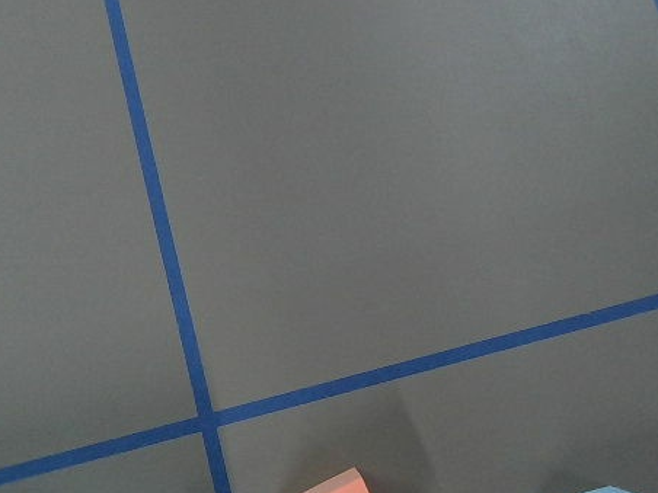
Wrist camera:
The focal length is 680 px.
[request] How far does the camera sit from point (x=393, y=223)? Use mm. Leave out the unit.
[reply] 476
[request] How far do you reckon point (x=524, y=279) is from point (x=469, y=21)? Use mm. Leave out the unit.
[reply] 198
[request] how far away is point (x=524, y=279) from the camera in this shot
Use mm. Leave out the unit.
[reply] 472
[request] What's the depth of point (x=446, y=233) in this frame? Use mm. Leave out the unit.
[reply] 476
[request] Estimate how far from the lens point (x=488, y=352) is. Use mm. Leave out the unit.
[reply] 459
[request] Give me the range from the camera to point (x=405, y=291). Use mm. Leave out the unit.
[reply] 465
